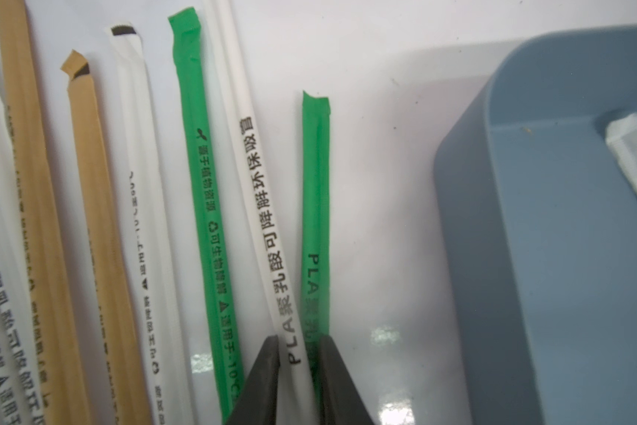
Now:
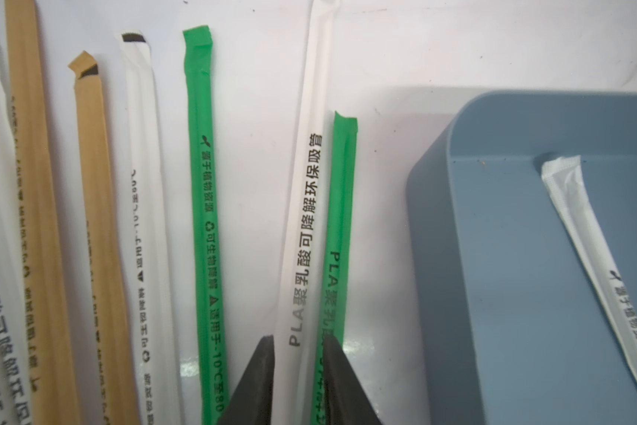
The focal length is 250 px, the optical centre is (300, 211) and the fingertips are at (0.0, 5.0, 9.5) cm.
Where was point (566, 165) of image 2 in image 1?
out of view
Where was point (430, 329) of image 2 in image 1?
[471, 332]
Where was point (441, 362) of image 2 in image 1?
[486, 372]
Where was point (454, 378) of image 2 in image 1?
[505, 393]
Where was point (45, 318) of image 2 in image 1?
[52, 332]
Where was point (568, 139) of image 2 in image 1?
out of view
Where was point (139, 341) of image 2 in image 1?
[147, 351]
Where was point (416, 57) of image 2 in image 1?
[439, 12]
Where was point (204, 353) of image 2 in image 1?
[218, 363]
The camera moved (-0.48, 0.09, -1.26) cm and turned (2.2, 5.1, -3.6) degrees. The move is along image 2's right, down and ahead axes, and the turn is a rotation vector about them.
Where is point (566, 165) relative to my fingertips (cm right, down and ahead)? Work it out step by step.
In image 1: out of view, so can't triangulate
Estimated depth ≈ 12.9 cm
Right of the camera ≈ 13.8 cm
Down from the camera ≈ -2.2 cm
From the fingertips = (right, down, depth) - fingertips = (13.8, -2.2, 12.9) - (0.0, 5.0, 9.5) = (13.8, -7.2, 3.4) cm
Is that point where the fingertips would close? no
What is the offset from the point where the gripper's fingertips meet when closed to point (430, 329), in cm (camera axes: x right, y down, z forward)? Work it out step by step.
In image 1: (471, 332)
Lens distortion: small
Without the rotation = (471, 332) rotated by (-2.2, -5.1, 3.6) degrees = (435, 347)
Disparity in y = 347 - 329 = 18 px
Pixels from centre = 347 - 211 = 136 px
Depth = (focal length · move down - pixels from centre · move ahead) / disparity = (250 · 0.09 - 136 · (-1.26)) / 18 = (22.5 - (-171.36)) / 18 = 193.86 / 18 = 10.8 cm
Right of the camera ≈ 5.6 cm
Down from the camera ≈ 4.8 cm
From the fingertips = (right, down, depth) - fingertips = (5.6, 4.8, 10.8) - (0.0, 5.0, 9.5) = (5.6, -0.2, 1.3) cm
Is that point where the fingertips would close? no
